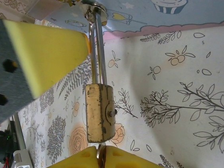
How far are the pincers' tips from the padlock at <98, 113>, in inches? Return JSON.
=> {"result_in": 1.4}
